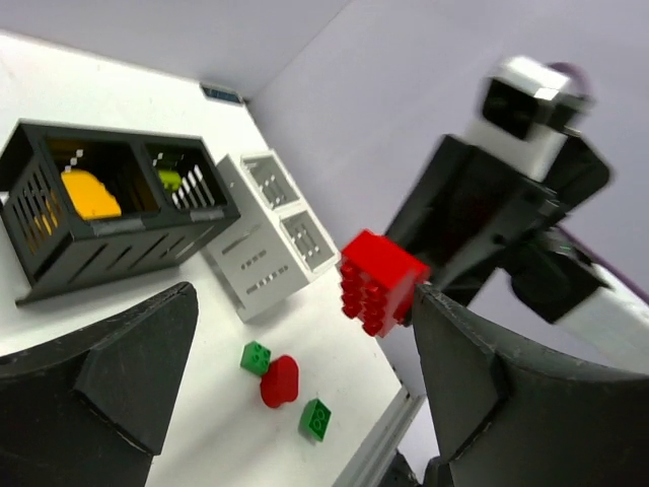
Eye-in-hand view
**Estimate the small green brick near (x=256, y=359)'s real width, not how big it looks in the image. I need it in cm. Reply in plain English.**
The width across the small green brick near (x=256, y=359) works out to 3.7 cm.

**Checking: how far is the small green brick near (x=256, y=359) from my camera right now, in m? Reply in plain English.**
Along the camera's viewing axis, the small green brick near (x=256, y=359) is 0.512 m out.

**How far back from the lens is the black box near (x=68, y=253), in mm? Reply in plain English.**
The estimated depth of the black box near (x=68, y=253) from the camera is 304 mm.

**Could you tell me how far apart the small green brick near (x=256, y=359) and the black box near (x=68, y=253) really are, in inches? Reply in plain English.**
Straight-line distance, the small green brick near (x=256, y=359) to the black box near (x=68, y=253): 10.8 in.

